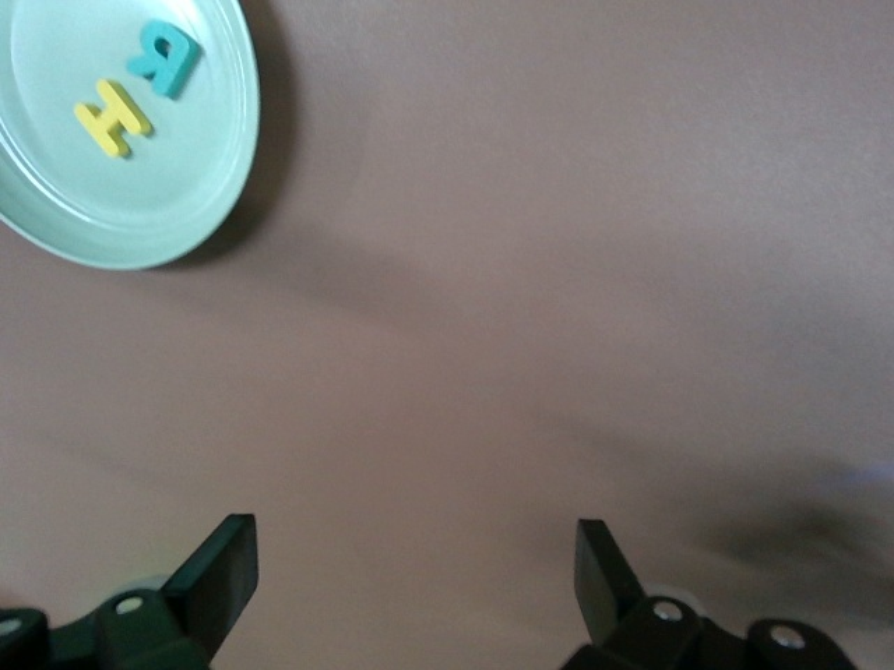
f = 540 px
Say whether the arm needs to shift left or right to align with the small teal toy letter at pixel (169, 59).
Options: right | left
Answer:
left
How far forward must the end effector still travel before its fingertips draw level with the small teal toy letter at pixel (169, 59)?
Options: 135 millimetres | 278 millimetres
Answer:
135 millimetres
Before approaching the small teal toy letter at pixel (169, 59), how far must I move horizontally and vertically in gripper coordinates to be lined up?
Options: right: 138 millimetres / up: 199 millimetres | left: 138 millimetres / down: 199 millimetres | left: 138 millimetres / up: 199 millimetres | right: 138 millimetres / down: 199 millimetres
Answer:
left: 138 millimetres / up: 199 millimetres
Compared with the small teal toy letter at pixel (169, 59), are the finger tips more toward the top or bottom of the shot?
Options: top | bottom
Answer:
bottom
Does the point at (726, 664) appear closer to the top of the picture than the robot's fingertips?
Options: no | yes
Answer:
no
